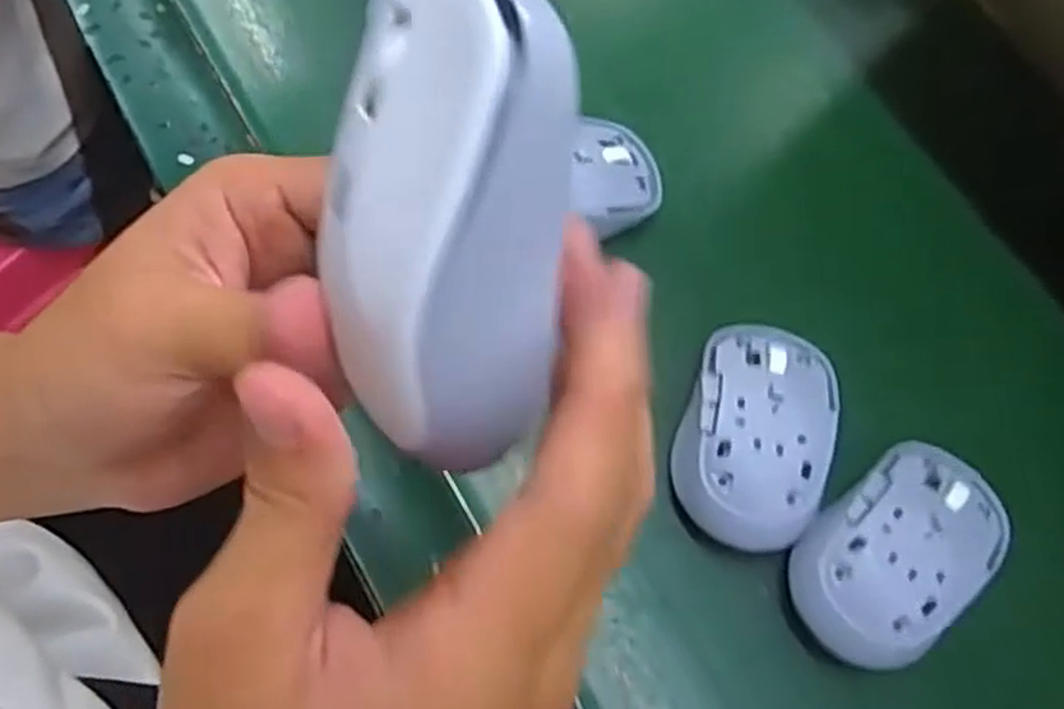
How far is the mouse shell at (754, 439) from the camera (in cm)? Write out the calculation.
Edge pixels: (751, 324), (751, 554)
Physical span ~ 9.8 cm
Span in pixels = 554 - 324 = 230 px
Focal length ~ 870 px
Depth = focal length * physical span / span in pixels = 870 * 9.8 / 230 = 37.1 cm
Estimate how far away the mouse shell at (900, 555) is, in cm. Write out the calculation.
Edge pixels: (980, 475), (816, 641)
Physical span ~ 9.6 cm
Span in pixels = sqrt((980 - 816)**2 + (641 - 475)**2) = 233 px
Depth = focal length * physical span / span in pixels = 870 * 9.6 / 233 = 35.8 cm
